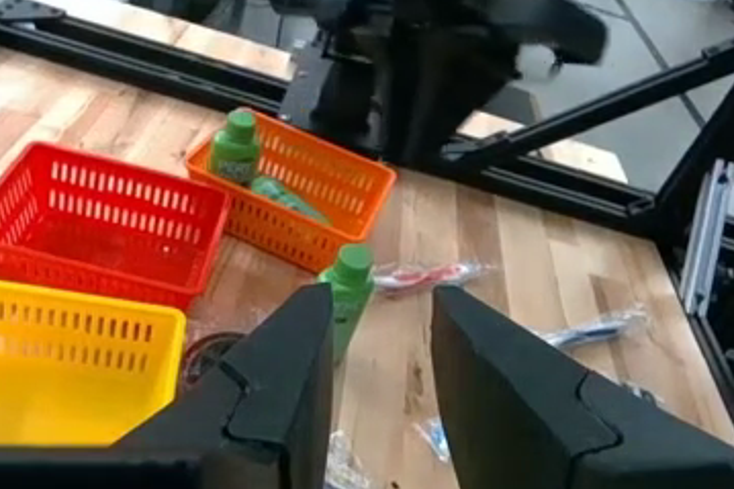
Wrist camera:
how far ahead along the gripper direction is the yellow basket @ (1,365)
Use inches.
The yellow basket @ (1,365) is 9.5 in ahead.
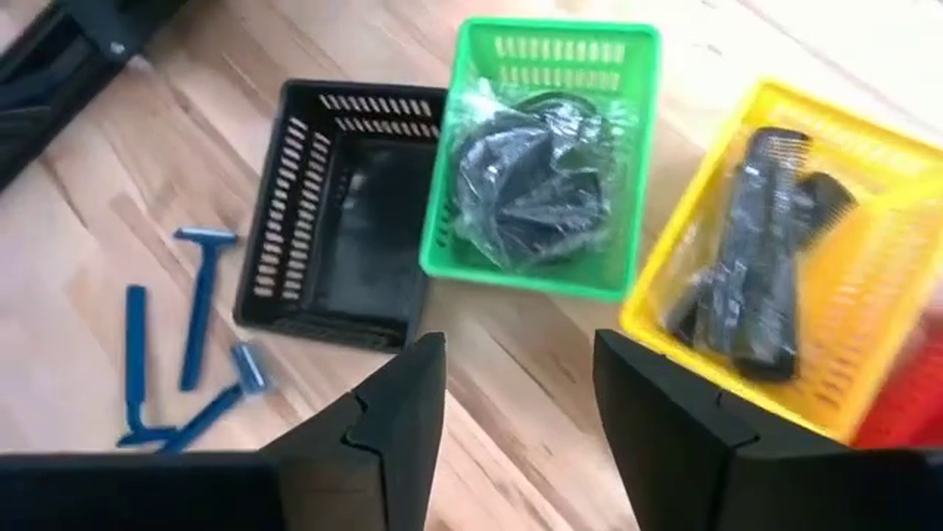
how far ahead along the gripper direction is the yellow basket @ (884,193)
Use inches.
The yellow basket @ (884,193) is 6.3 in ahead.
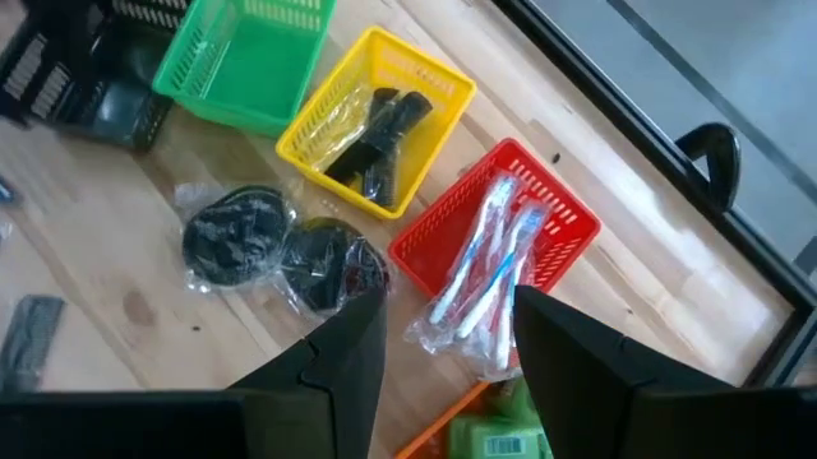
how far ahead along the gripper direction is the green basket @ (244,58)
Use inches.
The green basket @ (244,58) is 13.4 in ahead.
